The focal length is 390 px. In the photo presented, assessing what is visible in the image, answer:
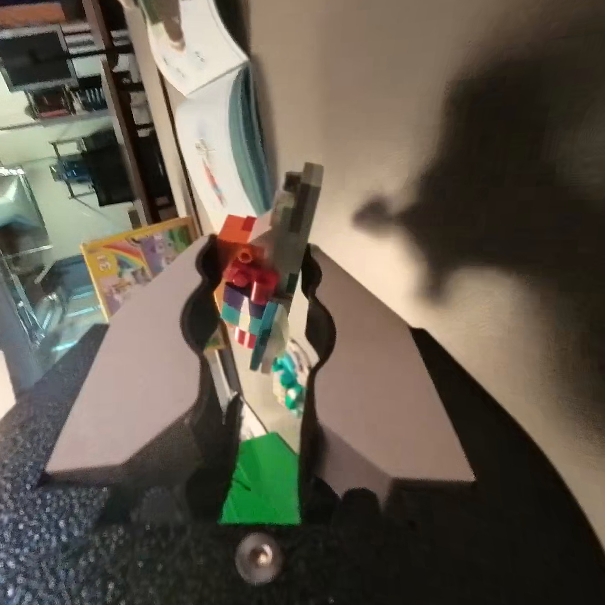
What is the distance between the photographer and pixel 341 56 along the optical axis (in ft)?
0.43

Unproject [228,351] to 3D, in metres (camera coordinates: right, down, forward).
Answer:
(-0.114, 0.069, 0.561)

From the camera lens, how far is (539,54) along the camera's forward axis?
0.267 ft

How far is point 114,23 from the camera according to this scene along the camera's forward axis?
201.2 centimetres

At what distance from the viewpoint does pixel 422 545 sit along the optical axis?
5.5 centimetres

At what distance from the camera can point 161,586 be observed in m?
0.05

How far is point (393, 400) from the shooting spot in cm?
7.9

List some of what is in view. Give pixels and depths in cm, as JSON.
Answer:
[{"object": "open instruction booklet", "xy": [218, 103], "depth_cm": 21.9}, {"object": "green bin", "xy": [261, 481], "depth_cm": 34.1}, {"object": "beige table", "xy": [445, 23], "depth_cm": 9.6}]

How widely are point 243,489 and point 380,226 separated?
0.925 feet

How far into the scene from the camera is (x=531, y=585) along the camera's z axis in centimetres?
5.6

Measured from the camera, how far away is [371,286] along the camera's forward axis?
0.16 meters

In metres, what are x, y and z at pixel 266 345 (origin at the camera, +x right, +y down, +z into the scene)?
(-0.013, 0.013, 0.120)

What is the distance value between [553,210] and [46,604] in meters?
0.11
